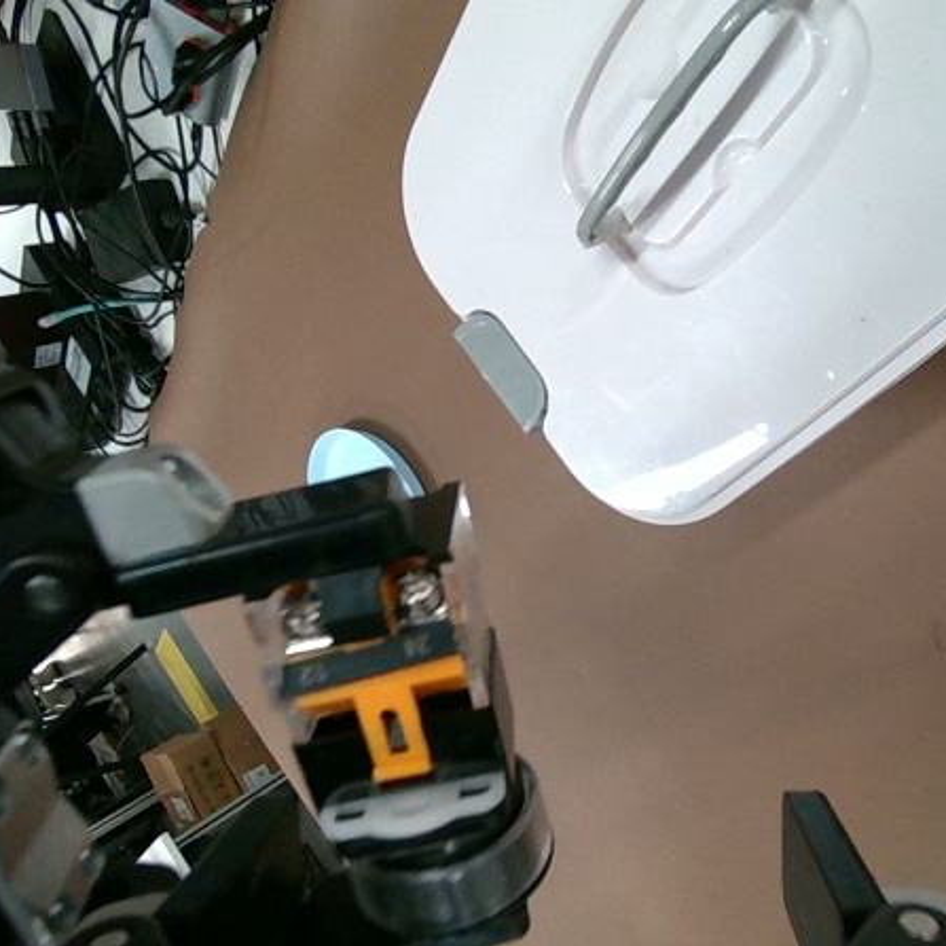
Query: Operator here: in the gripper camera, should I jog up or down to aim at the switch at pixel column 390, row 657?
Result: up
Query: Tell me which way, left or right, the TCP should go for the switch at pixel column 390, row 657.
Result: left
